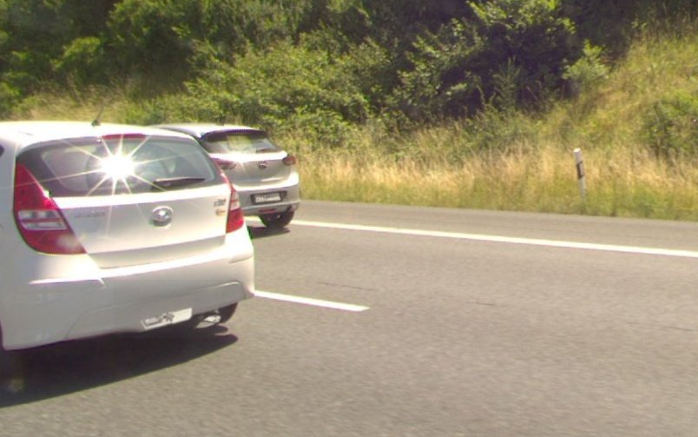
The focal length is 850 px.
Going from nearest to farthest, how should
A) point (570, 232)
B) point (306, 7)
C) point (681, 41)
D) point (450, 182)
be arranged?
point (570, 232) < point (450, 182) < point (681, 41) < point (306, 7)

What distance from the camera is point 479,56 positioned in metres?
21.7

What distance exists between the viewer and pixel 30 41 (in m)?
41.2

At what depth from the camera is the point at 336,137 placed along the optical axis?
21857 millimetres

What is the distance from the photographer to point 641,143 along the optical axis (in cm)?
1620

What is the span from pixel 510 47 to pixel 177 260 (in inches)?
672

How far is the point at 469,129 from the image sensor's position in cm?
2114

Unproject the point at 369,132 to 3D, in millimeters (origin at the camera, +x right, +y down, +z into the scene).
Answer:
(550, -2159, 22438)

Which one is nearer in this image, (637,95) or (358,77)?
(637,95)

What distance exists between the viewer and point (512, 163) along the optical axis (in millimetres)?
15403

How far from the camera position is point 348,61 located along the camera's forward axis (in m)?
25.2

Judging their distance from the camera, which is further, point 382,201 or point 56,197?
point 382,201

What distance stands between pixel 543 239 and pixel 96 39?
98.7 ft

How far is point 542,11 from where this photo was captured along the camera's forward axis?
2096cm

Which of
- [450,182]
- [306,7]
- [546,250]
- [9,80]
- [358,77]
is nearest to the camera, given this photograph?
[546,250]

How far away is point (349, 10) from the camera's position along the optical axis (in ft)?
91.9

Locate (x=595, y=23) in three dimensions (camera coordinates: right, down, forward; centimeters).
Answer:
(696, -525, 2306)

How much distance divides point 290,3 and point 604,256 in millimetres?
24239

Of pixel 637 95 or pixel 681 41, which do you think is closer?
pixel 637 95

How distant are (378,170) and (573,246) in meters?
8.19

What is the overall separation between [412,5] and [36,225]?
75.8 ft

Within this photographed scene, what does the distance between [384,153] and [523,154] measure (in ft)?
21.5

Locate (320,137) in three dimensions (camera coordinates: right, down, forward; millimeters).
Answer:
(-690, -2021, 22649)
